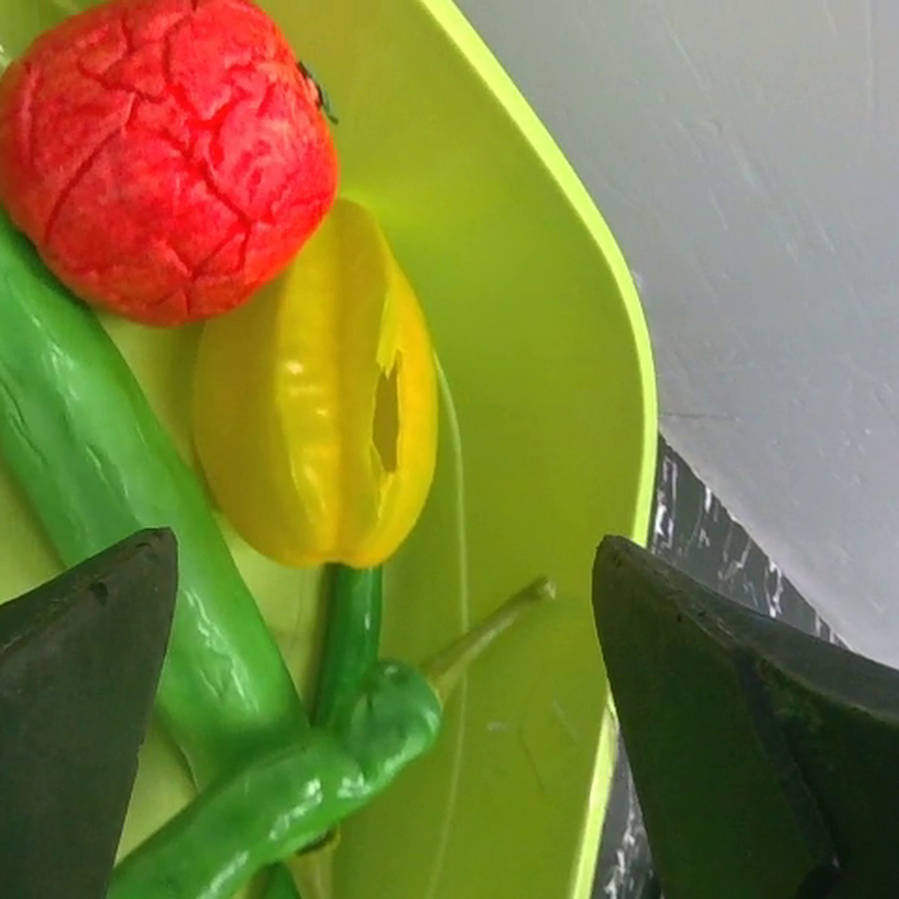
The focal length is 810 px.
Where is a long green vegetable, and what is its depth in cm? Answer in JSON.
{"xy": [102, 472], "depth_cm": 17.0}
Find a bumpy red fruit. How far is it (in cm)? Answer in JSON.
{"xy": [162, 154], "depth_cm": 14.6}
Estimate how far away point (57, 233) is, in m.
0.150
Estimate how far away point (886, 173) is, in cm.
23.6
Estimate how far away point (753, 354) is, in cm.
33.0
